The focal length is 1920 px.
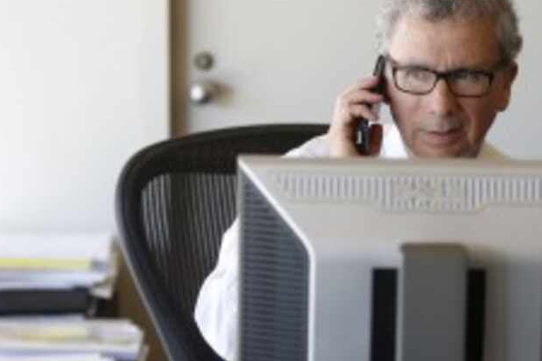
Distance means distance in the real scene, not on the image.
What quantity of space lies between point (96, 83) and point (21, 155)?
9.4 inches

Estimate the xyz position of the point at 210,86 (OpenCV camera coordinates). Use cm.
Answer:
(-14, -22, 443)

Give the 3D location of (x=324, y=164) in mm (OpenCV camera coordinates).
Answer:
(45, -13, 1605)

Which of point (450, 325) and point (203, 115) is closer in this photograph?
point (450, 325)

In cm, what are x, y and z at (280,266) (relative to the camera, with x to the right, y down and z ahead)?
(1, 7, 161)

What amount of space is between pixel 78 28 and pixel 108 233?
0.47 m

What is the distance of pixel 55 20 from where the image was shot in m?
4.34

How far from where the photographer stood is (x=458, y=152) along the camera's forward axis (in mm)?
2454

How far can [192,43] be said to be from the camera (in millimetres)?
4449

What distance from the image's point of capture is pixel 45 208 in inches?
173

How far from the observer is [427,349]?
5.05 ft

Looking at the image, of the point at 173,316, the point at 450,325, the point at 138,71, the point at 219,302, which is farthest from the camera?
the point at 138,71

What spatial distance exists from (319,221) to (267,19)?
290 centimetres

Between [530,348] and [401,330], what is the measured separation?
119 millimetres

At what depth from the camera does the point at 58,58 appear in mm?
4345

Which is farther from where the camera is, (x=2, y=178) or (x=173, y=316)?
(x=2, y=178)

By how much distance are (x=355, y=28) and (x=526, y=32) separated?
0.42 metres

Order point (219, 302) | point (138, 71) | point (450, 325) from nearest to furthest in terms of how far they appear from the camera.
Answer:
point (450, 325) < point (219, 302) < point (138, 71)

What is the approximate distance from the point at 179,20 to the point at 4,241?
2.24 feet

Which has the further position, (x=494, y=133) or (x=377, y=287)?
(x=494, y=133)

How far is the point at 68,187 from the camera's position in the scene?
440 centimetres

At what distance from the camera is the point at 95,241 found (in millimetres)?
4172

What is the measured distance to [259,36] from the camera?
446 centimetres
